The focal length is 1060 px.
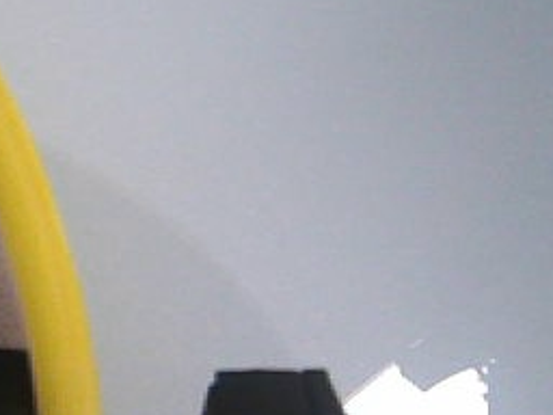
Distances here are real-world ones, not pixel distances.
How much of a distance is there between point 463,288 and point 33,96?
11.2 cm

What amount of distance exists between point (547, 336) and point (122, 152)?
111mm

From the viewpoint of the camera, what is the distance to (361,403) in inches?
9.86

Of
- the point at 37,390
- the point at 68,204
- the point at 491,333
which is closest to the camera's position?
the point at 37,390

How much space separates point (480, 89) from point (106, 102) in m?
0.09

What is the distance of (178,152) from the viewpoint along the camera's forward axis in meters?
0.25

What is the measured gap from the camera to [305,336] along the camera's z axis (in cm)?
24.9

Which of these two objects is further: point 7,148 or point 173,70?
point 173,70

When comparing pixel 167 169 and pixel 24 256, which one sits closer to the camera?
pixel 24 256

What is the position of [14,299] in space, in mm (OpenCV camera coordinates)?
(-34, 12, 136)

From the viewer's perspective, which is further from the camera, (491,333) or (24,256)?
(491,333)

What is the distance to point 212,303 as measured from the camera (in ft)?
0.80

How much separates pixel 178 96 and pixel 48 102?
31mm

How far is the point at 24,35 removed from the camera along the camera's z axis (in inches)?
9.50

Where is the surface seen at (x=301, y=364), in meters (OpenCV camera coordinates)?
(0.006, 0.036, 0.248)

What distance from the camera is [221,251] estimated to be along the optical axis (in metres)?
0.25

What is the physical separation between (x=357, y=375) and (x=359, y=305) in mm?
16

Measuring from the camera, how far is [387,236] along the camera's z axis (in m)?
0.26

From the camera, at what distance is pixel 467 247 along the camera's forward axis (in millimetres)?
263

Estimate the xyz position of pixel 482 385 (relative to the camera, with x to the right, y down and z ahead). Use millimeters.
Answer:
(48, 42, 259)

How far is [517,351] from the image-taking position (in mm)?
263

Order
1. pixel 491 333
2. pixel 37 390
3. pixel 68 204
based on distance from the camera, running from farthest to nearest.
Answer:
pixel 491 333 > pixel 68 204 > pixel 37 390

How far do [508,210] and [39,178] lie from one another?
0.581 ft
